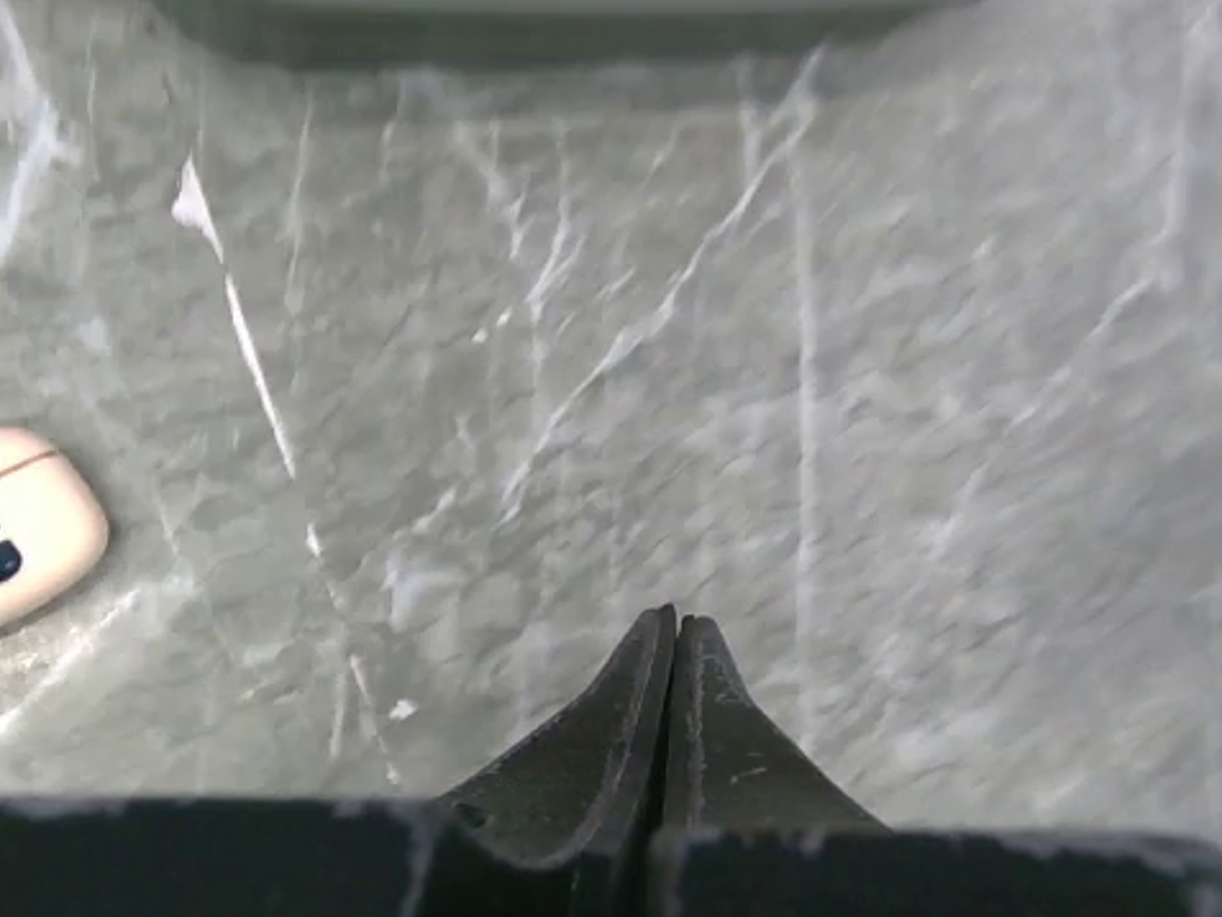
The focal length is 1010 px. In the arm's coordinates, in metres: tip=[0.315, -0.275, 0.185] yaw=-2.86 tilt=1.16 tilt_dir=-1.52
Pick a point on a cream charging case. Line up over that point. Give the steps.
Cream charging case: at (3, 523)
Spot straight below the gripper: (434, 683)
Offset right in the picture: about -0.111 m
Offset up in the picture: about 0.033 m
Picture right, in the arm's axes = (cos(yaw), sin(yaw)) = (cos(-2.86), sin(-2.86)) = (-0.961, -0.278)
Picture up, in the arm's axes = (-sin(yaw), cos(yaw)) = (0.278, -0.961)
Move = offset right * picture right + offset up * picture up = -0.111 * (-0.961, -0.278) + 0.033 * (0.278, -0.961) = (0.116, -0.001) m
Goal = tip + move = (0.315, -0.275) + (0.116, -0.001) = (0.431, -0.276) m
Length of the move = sqrt(0.116^2 + (-0.001)^2) = 0.116 m
Lined up already (within 0.02 m)? 0.116 >= 0.02, so no
